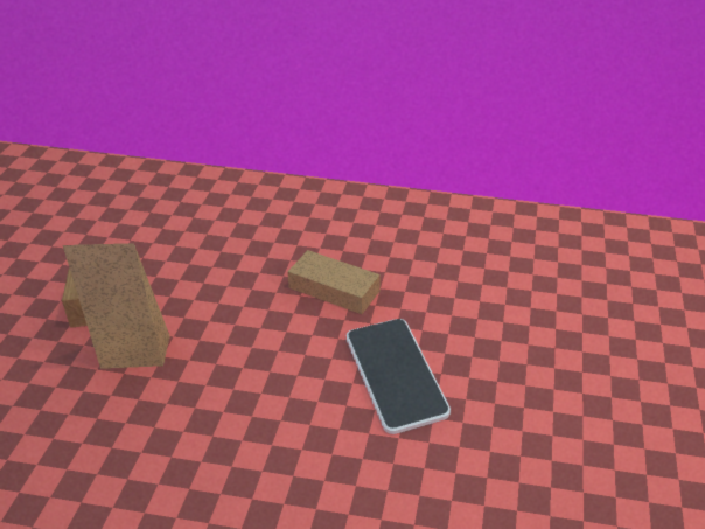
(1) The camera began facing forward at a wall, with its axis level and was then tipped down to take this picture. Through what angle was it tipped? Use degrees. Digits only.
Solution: 41
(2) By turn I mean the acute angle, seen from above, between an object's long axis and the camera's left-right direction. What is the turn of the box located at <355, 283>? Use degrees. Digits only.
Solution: 29
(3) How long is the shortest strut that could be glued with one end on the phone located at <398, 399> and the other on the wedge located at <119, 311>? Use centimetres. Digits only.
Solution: 20
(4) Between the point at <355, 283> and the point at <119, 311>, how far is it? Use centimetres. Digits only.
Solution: 26
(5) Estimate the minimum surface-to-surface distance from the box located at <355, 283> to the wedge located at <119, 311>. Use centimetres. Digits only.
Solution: 15
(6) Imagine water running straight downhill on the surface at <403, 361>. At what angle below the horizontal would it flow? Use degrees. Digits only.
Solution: 0
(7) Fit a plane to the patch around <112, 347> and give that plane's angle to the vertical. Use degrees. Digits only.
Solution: 0
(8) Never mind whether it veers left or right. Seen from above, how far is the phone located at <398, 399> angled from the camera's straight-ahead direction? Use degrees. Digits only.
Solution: 16
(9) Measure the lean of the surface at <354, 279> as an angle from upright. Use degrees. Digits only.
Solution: 90
